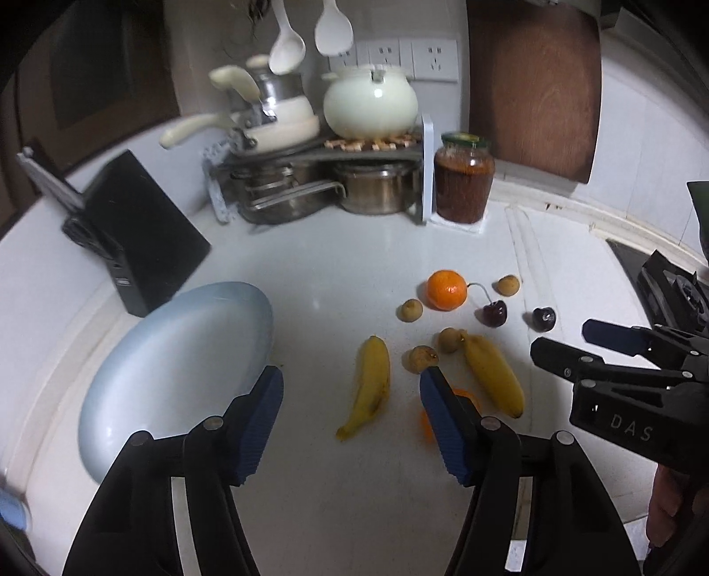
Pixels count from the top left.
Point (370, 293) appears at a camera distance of 32.5 cm.
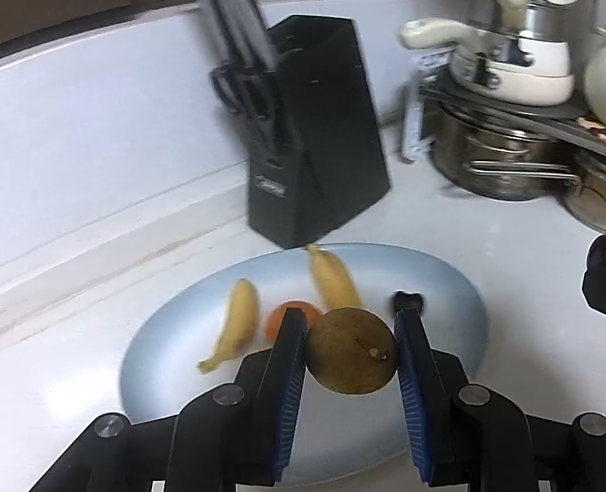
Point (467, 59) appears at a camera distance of 44.5 cm.
